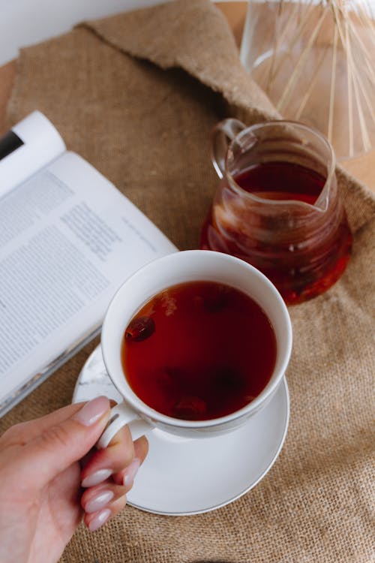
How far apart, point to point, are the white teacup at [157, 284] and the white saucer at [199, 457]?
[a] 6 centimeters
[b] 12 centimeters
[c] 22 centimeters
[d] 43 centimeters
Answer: [b]
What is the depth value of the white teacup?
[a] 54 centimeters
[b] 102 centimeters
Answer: [a]
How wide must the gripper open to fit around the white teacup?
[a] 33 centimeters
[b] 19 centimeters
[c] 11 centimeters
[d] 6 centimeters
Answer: [c]
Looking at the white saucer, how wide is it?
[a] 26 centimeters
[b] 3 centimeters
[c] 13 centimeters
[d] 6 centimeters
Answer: [c]
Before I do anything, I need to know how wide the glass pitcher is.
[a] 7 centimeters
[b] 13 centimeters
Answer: [b]
